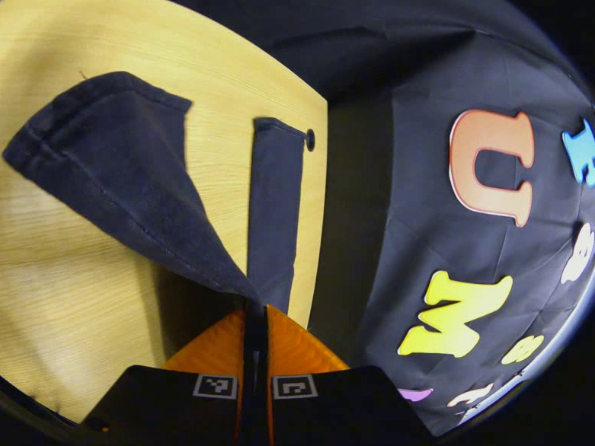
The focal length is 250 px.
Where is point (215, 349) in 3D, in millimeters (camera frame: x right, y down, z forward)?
(-33, 63, 88)

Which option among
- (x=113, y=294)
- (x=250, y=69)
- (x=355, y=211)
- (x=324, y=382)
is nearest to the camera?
(x=324, y=382)

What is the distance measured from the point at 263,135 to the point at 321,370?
0.344m

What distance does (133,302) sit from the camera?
181 millimetres

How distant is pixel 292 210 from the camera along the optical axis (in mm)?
502

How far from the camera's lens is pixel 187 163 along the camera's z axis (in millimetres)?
227

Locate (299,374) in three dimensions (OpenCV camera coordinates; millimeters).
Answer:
(3, 64, 75)

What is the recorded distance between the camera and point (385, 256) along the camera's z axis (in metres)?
0.649

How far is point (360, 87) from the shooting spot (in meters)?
0.569

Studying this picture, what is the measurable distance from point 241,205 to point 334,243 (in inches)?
17.38

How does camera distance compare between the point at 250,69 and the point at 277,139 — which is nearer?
the point at 250,69

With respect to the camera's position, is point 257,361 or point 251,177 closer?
point 257,361

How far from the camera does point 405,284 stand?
639mm

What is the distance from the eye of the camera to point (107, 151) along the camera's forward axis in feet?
0.389

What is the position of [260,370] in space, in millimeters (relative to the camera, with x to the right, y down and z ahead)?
(-12, 64, 77)

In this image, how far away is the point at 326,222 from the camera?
724 mm

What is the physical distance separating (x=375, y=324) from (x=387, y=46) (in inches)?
36.96

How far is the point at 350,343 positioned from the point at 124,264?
819mm

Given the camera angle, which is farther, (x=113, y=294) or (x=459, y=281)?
(x=459, y=281)

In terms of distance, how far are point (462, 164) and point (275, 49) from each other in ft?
2.168

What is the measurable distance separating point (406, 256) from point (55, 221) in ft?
2.314

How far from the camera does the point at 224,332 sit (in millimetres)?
106

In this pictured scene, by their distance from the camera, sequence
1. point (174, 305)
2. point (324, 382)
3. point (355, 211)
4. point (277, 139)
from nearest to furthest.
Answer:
point (324, 382)
point (174, 305)
point (277, 139)
point (355, 211)
